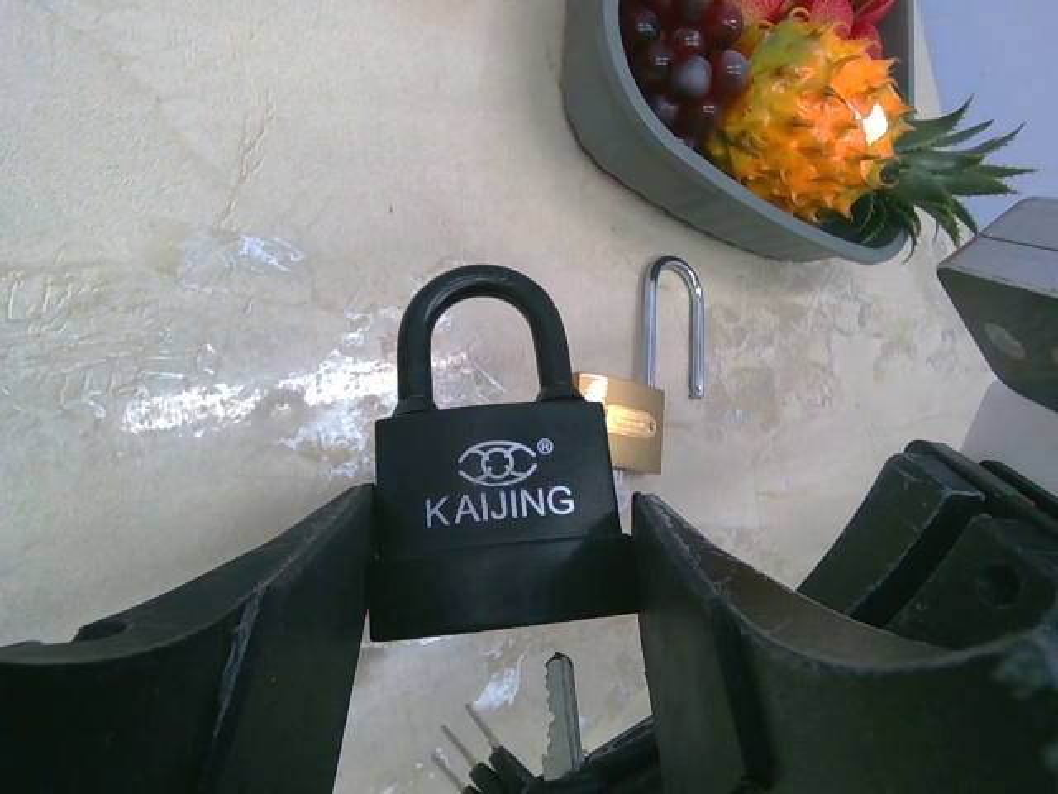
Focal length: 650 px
Is the black padlock @ (498, 525) more than 70mm in width?
No.
The black padlock @ (498, 525), length end to end? Tell me briefly.
The span of the black padlock @ (498, 525) along its longest direction is 82mm.
So how far away from us is the silver shackle in this picture? Tell me briefly.
The silver shackle has a depth from the camera of 366mm.
